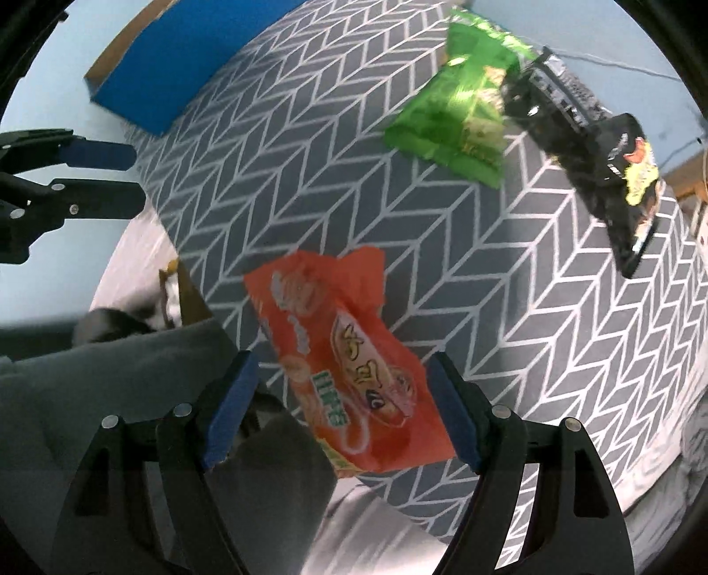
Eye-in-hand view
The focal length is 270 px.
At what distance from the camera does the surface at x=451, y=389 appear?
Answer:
8.2 centimetres
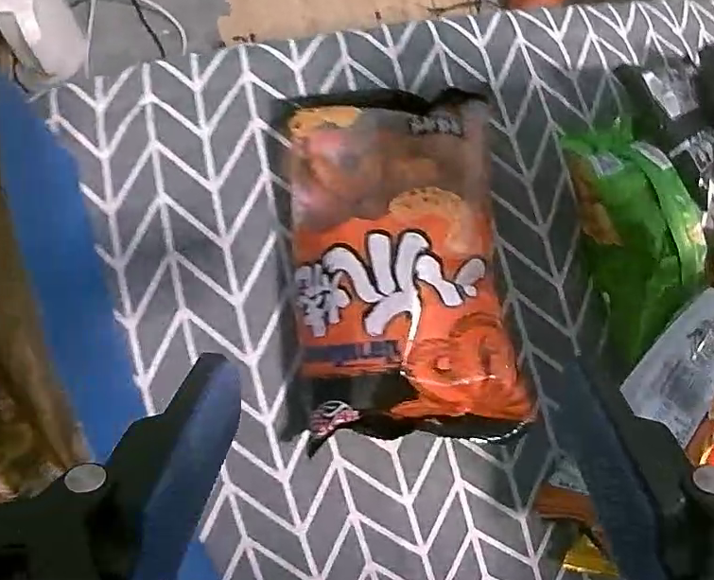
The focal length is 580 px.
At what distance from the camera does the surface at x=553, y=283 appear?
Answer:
29.9 centimetres
